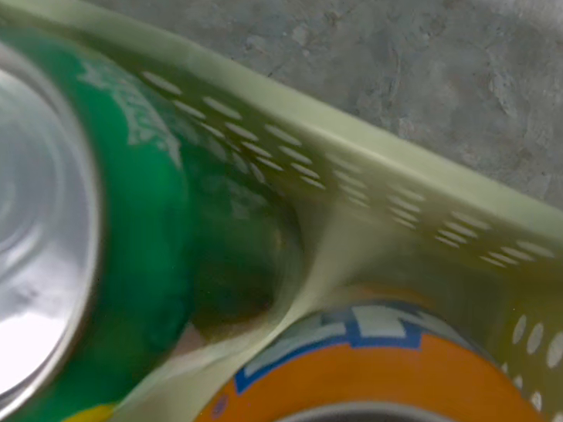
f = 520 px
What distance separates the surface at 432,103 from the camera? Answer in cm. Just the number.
18.0
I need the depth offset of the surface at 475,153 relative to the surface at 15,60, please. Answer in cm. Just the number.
10.2
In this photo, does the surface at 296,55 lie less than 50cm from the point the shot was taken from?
Yes
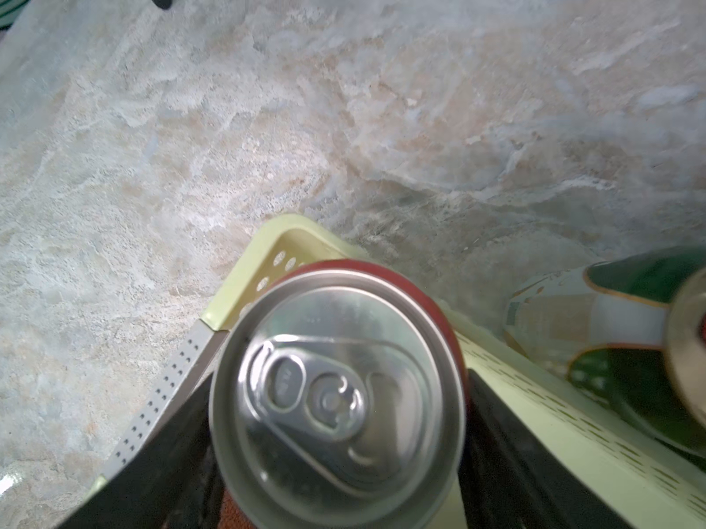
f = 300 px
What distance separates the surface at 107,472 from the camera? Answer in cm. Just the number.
13.2
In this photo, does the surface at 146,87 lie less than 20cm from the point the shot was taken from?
No
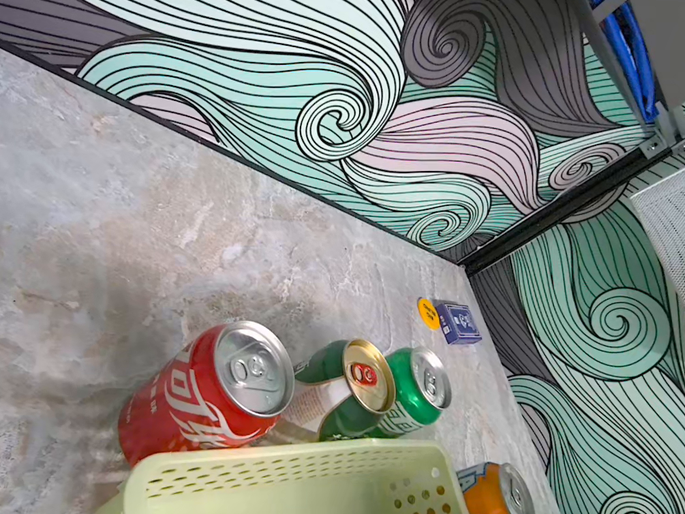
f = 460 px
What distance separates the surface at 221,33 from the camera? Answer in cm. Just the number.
47.1
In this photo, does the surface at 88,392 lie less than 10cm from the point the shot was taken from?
No
